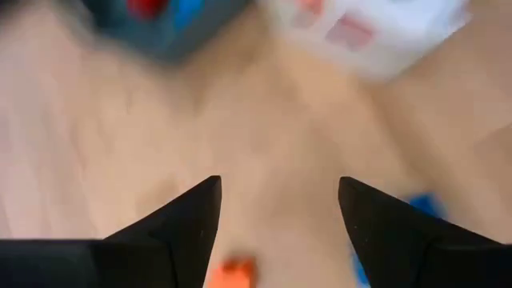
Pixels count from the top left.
- shift to point the gripper at the teal tray located at (x=164, y=23) (inches; use signs: + is right and up): (-4.2, 3.3)
- the orange block located at (x=232, y=274) lateral offset from jaws (inches; count right as positive): -1.2
- jaw tips to the orange block located at (x=232, y=274) forward along the gripper's pointing direction (inches): 2.1
- gripper approach offset of the teal tray located at (x=164, y=23) (inches): 7.6
